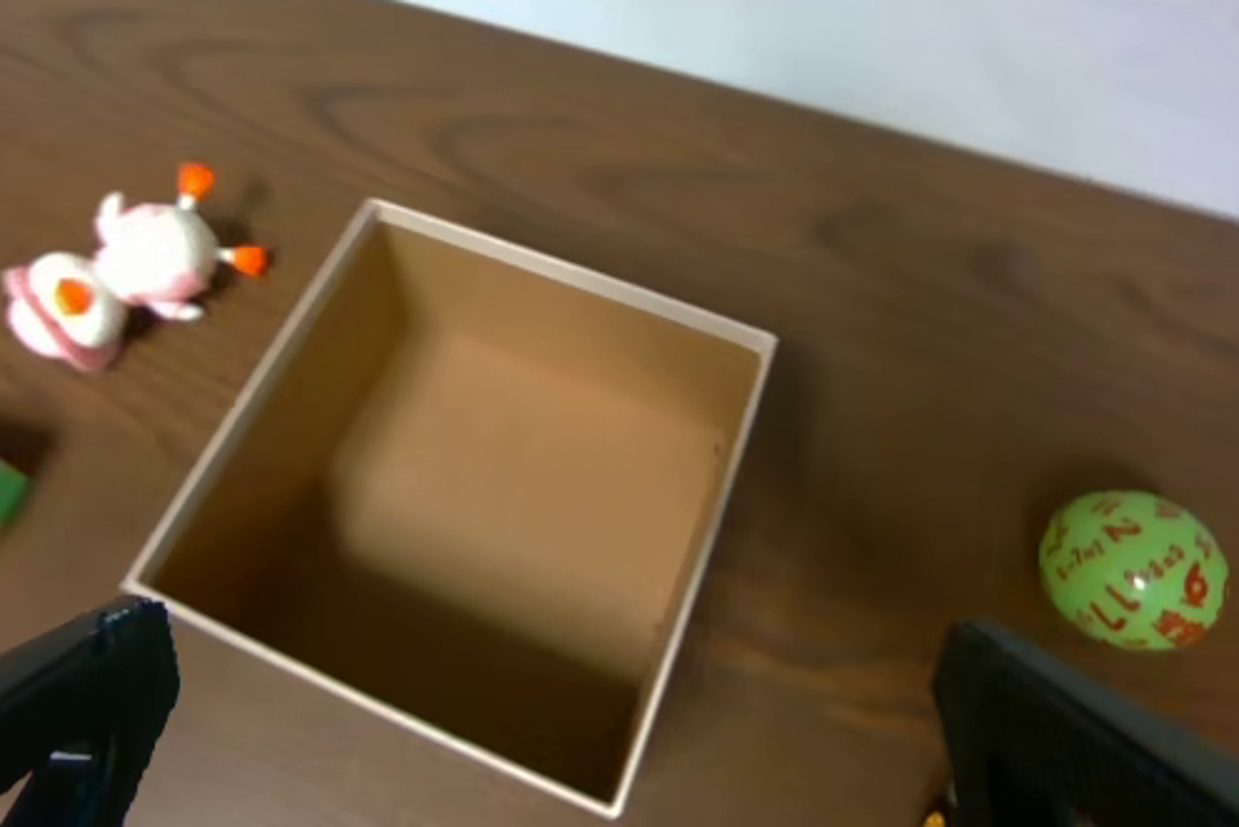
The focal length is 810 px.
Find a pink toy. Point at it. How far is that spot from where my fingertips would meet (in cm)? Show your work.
Where the fingertips would meet: at (545, 671), depth ≈ 9.5 cm
Pink toy: at (151, 266), depth ≈ 40.6 cm
Ahead = object depth - fingertip depth = 40.6 - 9.5 = 31.1 cm
Right of the fingertips ≈ -19.9 cm
Down from the fingertips ≈ -8.9 cm
Total distance = √(ahead² + right² + down²) = √(31.1² + (-19.9)² + (-8.9)²) = 38.0 cm
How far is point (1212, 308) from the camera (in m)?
0.437
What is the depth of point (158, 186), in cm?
48.8
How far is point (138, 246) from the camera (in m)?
0.406
